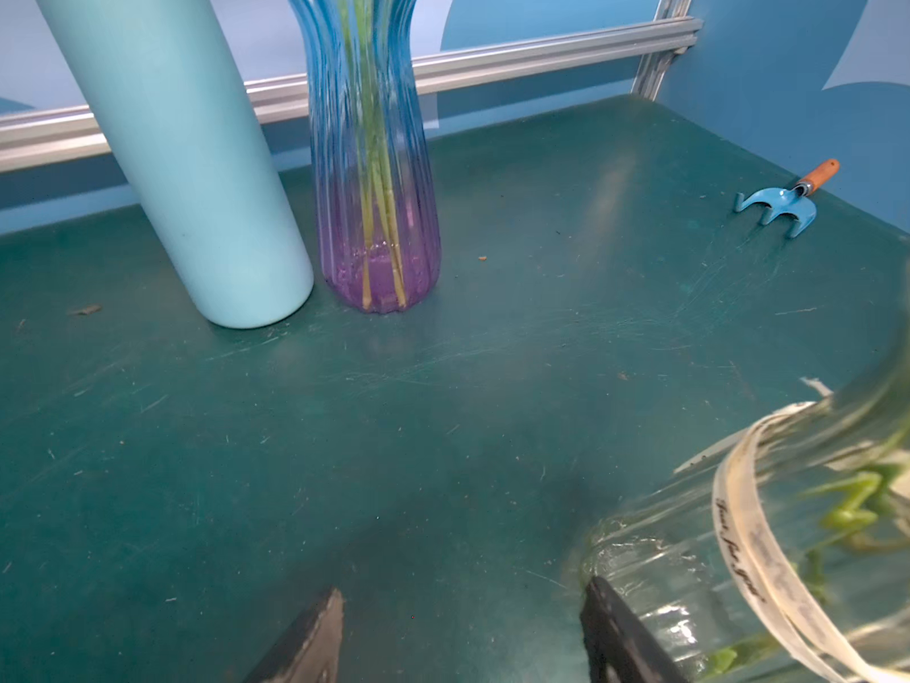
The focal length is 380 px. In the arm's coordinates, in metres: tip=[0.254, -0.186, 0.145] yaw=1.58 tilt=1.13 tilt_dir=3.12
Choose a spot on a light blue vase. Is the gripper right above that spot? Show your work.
Light blue vase: pixel (188, 177)
Where the gripper would land: (448, 634)
Error right in the picture ~ -0.158 m
Error up in the picture ~ 0.198 m
Picture right, in the arm's axes = (cos(yaw), sin(yaw)) = (cos(1.58), sin(1.58)) = (-0.009, 1.000)
Picture up, in the arm's axes = (-sin(yaw), cos(yaw)) = (-1.000, -0.009)
Move = error right * picture right + error up * picture up = -0.158 * (-0.009, 1.000) + 0.198 * (-1.000, -0.009) = (-0.197, -0.160) m
Target = tip + move = (0.254, -0.186) + (-0.197, -0.160) = (0.057, -0.346) m
Length of the move = sqrt((-0.197)**2 + (-0.160)**2) = 0.254 m
Lined up (within 0.02 m)? 0.254 >= 0.02, so no
